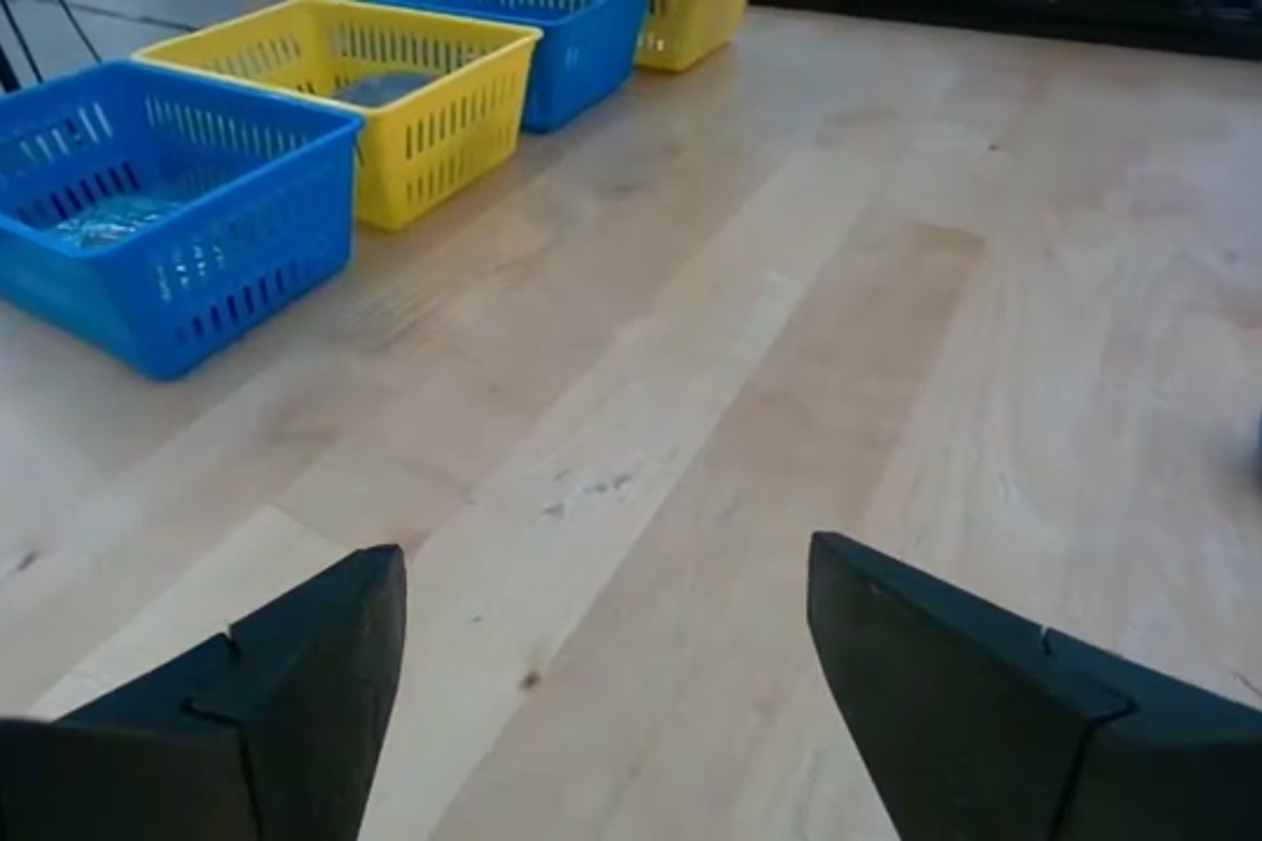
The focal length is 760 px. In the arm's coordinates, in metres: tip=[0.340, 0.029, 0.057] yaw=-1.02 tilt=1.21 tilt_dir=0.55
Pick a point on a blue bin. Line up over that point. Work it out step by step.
Blue bin: pixel (129, 136)
Spot straight below the gripper: (578, 771)
Error right in the image ≈ -0.189 m
Error up in the image ≈ 0.266 m
Image right, in the arm's axes = (cos(yaw), sin(yaw)) = (cos(-1.02), sin(-1.02)) = (0.523, -0.852)
Image up, in the arm's axes = (-sin(yaw), cos(yaw)) = (0.852, 0.523)
Move = error right * image right + error up * image up = -0.189 * (0.523, -0.852) + 0.266 * (0.852, 0.523) = (0.128, 0.300) m
New position = tip + move = (0.340, 0.029) + (0.128, 0.300) = (0.468, 0.329) m
Length of the move = sqrt(0.128^2 + 0.300^2) = 0.326 m
Lined up before moving (within 0.02 m)? 0.326 >= 0.02, so no
